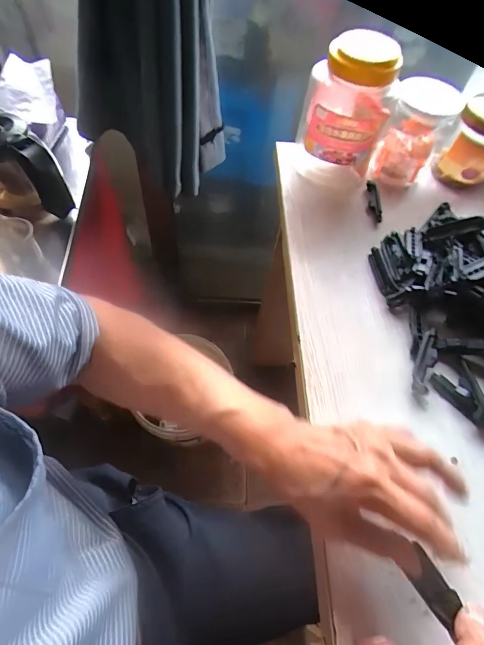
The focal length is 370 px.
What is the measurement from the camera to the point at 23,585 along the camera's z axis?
0.22 m

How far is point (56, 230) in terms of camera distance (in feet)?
1.82

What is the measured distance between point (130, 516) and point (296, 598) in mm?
274

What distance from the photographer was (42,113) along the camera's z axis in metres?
0.58

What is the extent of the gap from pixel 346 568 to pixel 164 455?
802 mm

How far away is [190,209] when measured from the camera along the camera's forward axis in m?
1.37

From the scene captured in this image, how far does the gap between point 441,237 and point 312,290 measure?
178 millimetres

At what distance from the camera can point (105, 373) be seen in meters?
0.34

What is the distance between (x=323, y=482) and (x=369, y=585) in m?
0.11

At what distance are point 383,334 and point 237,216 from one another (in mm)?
995

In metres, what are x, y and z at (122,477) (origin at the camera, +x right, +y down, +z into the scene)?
(-0.149, 0.194, 0.457)

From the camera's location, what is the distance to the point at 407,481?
0.26 m

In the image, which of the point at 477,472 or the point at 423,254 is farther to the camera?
the point at 423,254

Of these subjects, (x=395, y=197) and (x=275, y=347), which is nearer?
(x=395, y=197)

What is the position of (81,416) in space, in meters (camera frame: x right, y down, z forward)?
(-0.437, 0.255, 0.994)

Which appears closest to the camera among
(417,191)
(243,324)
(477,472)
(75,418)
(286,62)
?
(477,472)

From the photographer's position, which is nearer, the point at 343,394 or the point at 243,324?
the point at 343,394

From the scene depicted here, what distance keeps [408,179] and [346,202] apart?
10.9 cm

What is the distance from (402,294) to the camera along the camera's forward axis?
425mm

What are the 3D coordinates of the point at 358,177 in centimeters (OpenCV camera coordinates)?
(17.2, -21.4, 53.9)

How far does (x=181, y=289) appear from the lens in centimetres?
142.0

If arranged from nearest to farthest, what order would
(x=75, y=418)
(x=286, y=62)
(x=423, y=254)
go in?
(x=423, y=254) < (x=286, y=62) < (x=75, y=418)

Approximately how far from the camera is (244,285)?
1406 mm
